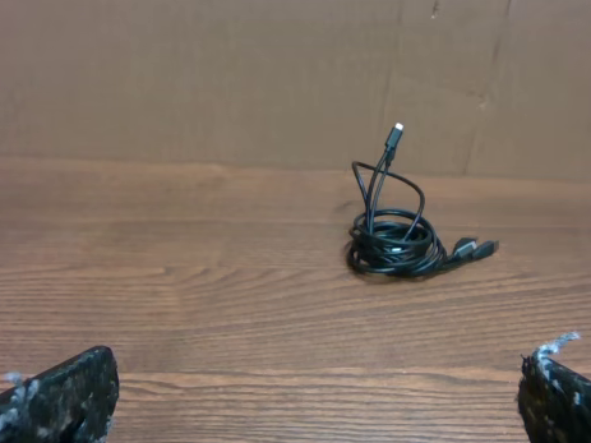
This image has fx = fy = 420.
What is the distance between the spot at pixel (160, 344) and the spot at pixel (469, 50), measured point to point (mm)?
It comes to 522 millimeters.
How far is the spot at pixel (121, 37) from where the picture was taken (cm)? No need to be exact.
Estimated at 53 centimeters.
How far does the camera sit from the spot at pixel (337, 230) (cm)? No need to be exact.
Roughly 47 centimeters.
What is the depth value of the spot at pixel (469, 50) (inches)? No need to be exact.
The depth is 22 inches.
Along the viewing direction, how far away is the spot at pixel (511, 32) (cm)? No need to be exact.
Somewhere near 54 centimeters.
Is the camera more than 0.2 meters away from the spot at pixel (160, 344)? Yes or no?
yes
